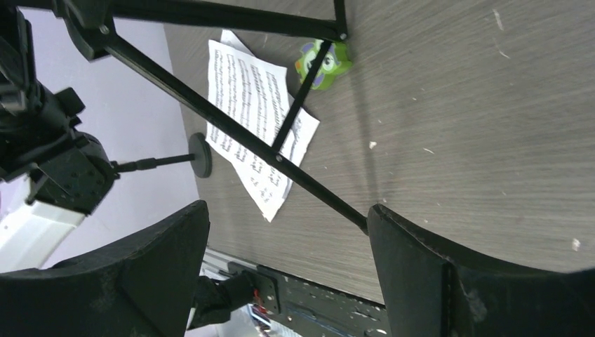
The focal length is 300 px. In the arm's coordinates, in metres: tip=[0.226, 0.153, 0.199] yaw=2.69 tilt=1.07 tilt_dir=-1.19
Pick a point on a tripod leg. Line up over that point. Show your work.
Tripod leg: pixel (238, 133)
Spot straight below the gripper: (464, 161)
Offset right in the picture: about -0.104 m
Offset up in the picture: about 0.025 m
Picture right, in the arm's axes = (cos(yaw), sin(yaw)) = (cos(2.69), sin(2.69)) = (-0.900, 0.436)
Picture up, in the arm's axes = (-sin(yaw), cos(yaw)) = (-0.436, -0.900)
Move = offset right * picture right + offset up * picture up = -0.104 * (-0.900, 0.436) + 0.025 * (-0.436, -0.900) = (0.083, -0.068) m
Goal = tip + move = (0.226, 0.153) + (0.083, -0.068) = (0.309, 0.085) m
Length of the move = sqrt(0.083^2 + (-0.068)^2) = 0.107 m
Already lined up (within 0.02 m)? 0.107 >= 0.02, so no
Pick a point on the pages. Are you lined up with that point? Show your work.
Pages: pixel (256, 112)
Spot straight below the gripper: (464, 161)
Offset right in the picture: about -0.332 m
Offset up in the picture: about 0.029 m
Picture right, in the arm's axes = (cos(yaw), sin(yaw)) = (cos(2.69), sin(2.69)) = (-0.900, 0.436)
Picture up, in the arm's axes = (-sin(yaw), cos(yaw)) = (-0.436, -0.900)
Move = offset right * picture right + offset up * picture up = -0.332 * (-0.900, 0.436) + 0.029 * (-0.436, -0.900) = (0.286, -0.171) m
Goal = tip + move = (0.226, 0.153) + (0.286, -0.171) = (0.512, -0.018) m
Length of the move = sqrt(0.286^2 + (-0.171)^2) = 0.333 m
Lined up (within 0.02 m)? 0.333 >= 0.02, so no
